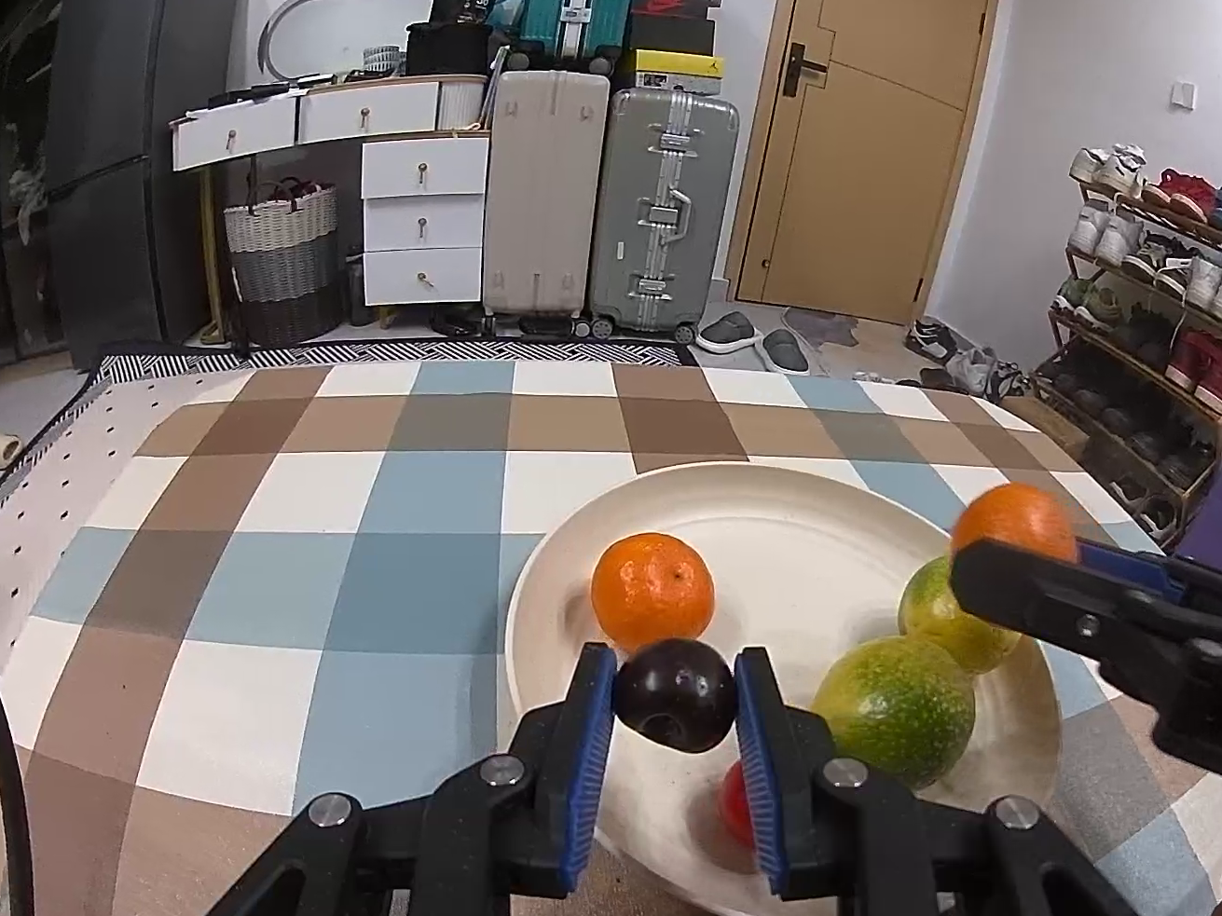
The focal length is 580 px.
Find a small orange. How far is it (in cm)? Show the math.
Pixel: (652, 589)
Opposite edges: (590, 607), (711, 574)
Apparent size = sqrt((711 - 590)^2 + (607 - 574)^2) = 125 px
Real size ≈ 4.8 cm
Distance from the camera = focal length * real size / apparent size = 580 * 4.8 / 125 = 22.3 cm
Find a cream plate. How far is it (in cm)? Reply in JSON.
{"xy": [784, 508], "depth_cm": 30.5}
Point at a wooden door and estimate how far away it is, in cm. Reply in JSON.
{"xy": [863, 116], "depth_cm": 192.5}
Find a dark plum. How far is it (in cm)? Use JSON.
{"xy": [676, 694], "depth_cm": 11.4}
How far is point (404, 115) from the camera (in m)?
1.226
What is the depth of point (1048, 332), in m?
1.874
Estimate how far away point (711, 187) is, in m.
1.478
